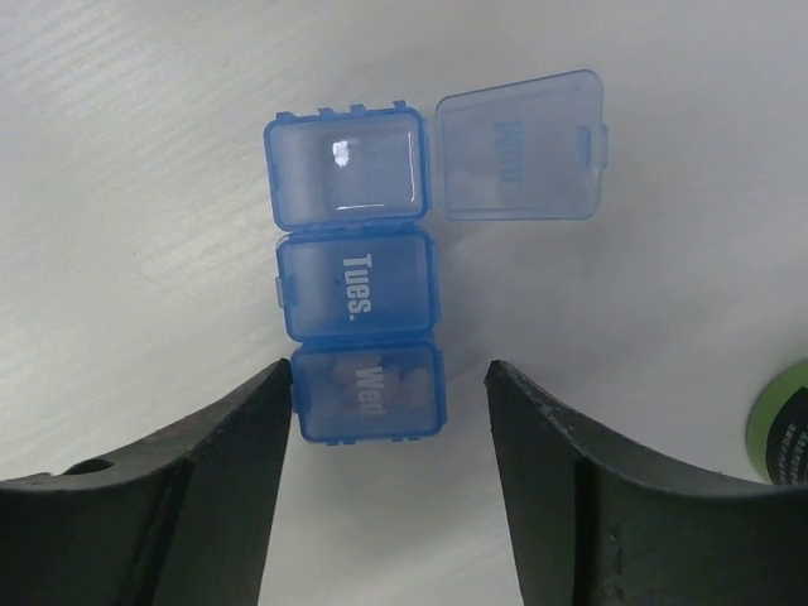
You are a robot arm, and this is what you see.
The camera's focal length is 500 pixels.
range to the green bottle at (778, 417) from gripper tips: 113 mm
